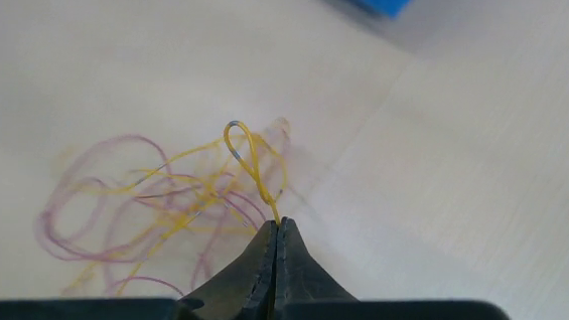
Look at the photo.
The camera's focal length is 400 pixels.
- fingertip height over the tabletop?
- 0.094 meters
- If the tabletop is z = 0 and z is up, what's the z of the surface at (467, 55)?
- 0.000 meters
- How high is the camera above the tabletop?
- 0.239 meters
